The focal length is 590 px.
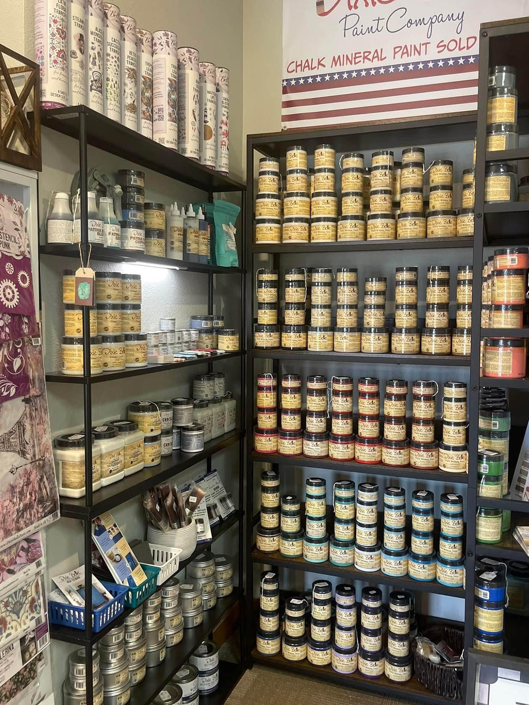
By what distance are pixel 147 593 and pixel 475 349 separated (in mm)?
1204

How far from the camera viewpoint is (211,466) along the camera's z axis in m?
2.59

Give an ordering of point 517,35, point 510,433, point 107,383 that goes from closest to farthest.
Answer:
point 517,35 < point 107,383 < point 510,433

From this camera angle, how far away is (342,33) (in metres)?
2.50

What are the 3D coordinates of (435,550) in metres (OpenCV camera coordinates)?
(0.65, 0.76, 2.25)

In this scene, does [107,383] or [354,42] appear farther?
[354,42]

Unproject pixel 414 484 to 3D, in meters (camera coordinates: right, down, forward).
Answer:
(0.64, 0.56, 2.51)

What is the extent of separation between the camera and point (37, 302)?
1.52 meters

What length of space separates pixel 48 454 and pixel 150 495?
0.54 metres

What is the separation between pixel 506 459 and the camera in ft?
5.77

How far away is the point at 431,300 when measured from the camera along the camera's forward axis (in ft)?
6.86

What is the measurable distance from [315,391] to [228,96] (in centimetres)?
115

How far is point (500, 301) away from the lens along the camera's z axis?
163cm

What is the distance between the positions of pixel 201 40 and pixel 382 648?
2.51 metres

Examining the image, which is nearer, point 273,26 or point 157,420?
point 157,420

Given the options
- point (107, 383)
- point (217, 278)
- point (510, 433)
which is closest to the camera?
point (107, 383)

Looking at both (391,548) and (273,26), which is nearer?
(391,548)

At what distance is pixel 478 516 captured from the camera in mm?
1754

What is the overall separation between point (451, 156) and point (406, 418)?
1.09 m

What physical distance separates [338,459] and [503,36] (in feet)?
4.86

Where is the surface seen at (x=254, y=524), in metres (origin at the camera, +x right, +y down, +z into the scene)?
(-0.04, 0.75, 2.55)

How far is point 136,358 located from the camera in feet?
5.66

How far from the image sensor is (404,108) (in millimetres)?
2426
